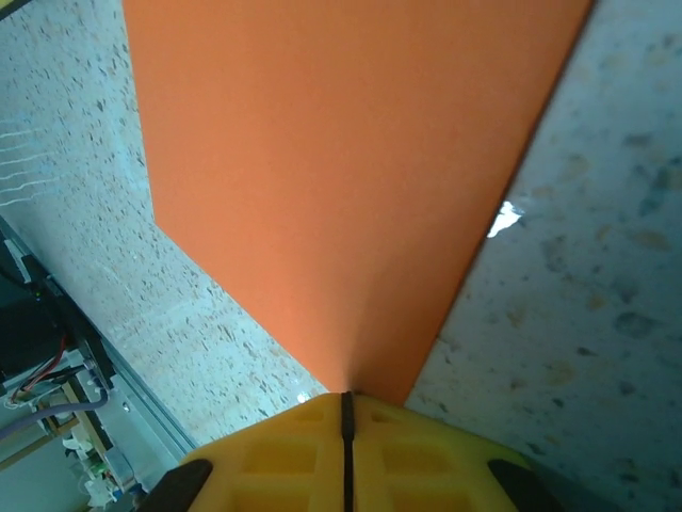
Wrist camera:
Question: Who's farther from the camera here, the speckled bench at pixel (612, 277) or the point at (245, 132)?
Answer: the point at (245, 132)

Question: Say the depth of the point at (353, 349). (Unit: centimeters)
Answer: 8.5 cm

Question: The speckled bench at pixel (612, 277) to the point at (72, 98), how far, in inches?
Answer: 6.6 in

